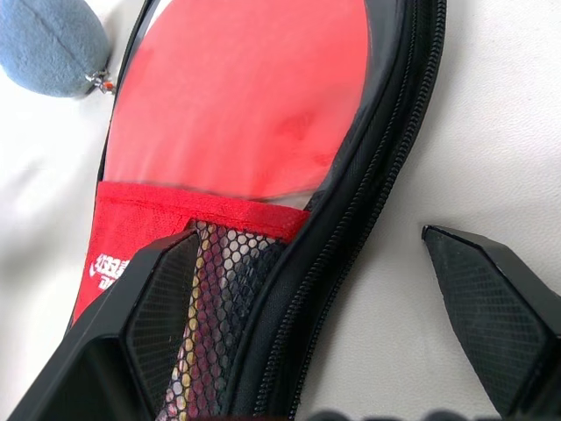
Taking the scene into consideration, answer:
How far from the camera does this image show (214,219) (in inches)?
4.65

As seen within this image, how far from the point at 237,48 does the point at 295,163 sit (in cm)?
6.7

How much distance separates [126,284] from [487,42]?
0.384 feet

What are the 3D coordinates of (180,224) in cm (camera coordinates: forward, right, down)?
(12.2, -3.4, 0.5)

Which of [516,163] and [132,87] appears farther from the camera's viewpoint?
[132,87]

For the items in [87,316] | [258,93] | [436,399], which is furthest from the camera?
[258,93]

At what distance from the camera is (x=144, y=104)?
0.166 m

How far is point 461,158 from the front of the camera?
3.86 inches

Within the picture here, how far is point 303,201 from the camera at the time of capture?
105 mm

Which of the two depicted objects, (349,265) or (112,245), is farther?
(112,245)

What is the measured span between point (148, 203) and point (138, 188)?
0.055 feet

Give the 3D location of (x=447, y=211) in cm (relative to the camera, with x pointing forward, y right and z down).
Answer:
(9.7, 4.8, 0.1)

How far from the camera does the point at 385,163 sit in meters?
0.099

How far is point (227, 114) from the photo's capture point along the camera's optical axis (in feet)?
0.457

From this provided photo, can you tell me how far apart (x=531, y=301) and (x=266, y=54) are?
11.6 centimetres

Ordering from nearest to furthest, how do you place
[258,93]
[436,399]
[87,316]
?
[87,316] < [436,399] < [258,93]

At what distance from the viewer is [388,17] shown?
0.104 metres

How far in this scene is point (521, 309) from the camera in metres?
0.063

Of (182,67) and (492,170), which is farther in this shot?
(182,67)

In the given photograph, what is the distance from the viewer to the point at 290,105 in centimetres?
11.9

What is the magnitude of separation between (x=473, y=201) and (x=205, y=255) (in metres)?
0.083

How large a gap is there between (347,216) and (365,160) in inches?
0.64

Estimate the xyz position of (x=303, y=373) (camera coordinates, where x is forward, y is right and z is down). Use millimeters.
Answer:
(101, 8, 48)
